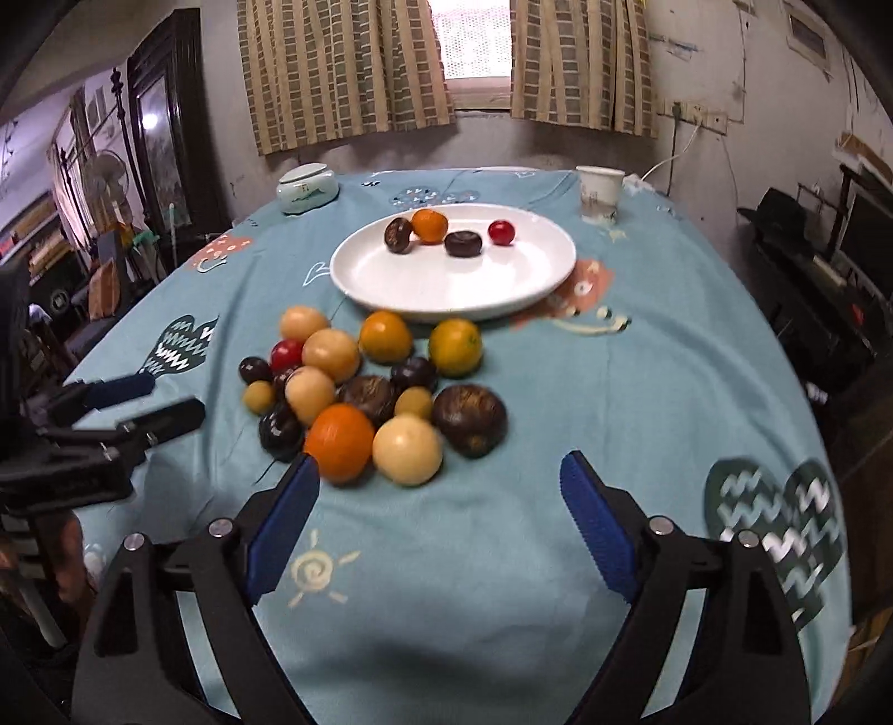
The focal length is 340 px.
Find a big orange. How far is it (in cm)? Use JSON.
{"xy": [339, 442], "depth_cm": 17.4}
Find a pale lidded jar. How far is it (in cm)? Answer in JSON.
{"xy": [308, 188], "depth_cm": 58.7}
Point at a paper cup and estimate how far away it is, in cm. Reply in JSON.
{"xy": [599, 193], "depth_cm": 39.9}
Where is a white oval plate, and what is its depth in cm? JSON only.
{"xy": [447, 285], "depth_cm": 33.5}
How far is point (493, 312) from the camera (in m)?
0.266
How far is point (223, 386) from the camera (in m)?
0.265
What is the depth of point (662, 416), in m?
0.197
